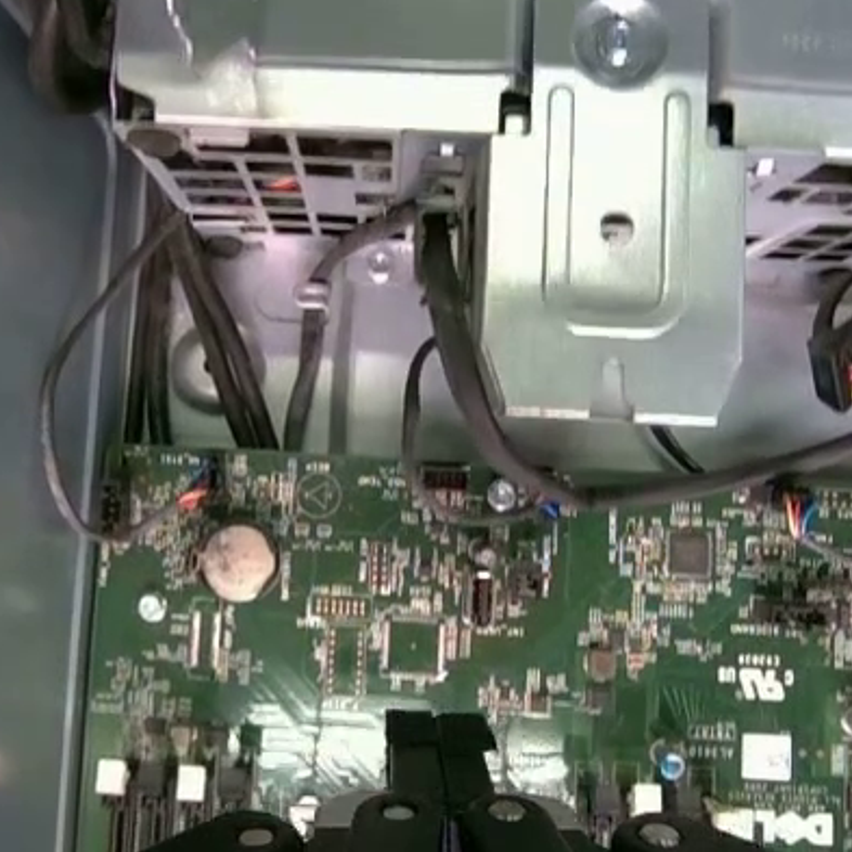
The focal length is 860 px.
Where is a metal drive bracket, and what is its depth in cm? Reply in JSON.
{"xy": [610, 267], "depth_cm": 15.8}
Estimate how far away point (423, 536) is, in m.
0.24
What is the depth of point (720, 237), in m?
0.16
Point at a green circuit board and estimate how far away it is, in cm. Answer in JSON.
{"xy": [657, 657], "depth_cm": 23.2}
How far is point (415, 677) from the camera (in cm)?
23.3
